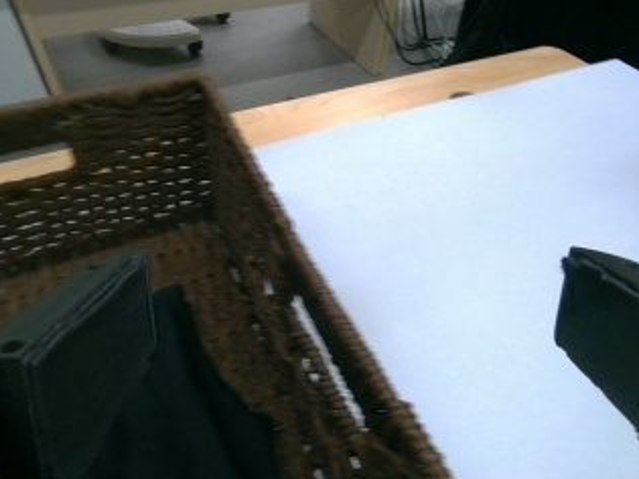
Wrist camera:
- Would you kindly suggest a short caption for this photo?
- A robot gripper's workspace by a desk
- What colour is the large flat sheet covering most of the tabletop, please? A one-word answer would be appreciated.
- White
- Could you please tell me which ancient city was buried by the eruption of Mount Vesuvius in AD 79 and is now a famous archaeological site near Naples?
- Pompeii
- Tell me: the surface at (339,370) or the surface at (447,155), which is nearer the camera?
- The surface at (339,370)
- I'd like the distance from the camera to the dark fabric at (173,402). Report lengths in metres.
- Approx. 0.249 meters
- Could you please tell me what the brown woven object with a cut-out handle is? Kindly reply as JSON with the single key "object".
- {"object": "basket"}
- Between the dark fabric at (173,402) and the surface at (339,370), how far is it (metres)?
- Approx. 0.121 meters
